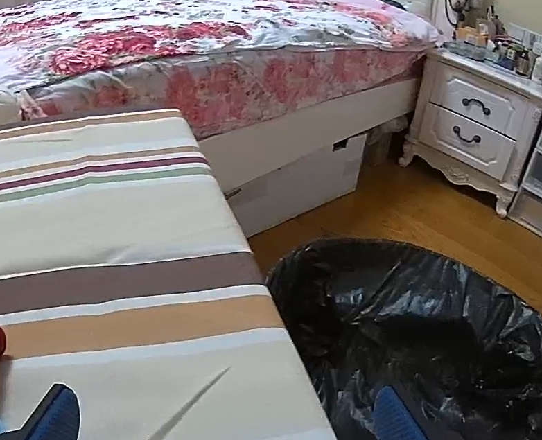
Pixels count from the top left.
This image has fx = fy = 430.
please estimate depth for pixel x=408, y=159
182.3 centimeters

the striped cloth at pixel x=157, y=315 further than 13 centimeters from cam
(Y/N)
Y

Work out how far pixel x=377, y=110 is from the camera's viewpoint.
150.6 centimeters

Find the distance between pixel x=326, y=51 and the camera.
109.4 centimeters

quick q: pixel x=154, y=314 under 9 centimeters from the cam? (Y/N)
N

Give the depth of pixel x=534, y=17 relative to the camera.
155.4 centimeters

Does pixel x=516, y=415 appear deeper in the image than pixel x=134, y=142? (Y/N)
N

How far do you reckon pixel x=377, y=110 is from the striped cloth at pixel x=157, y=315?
145.0 centimeters

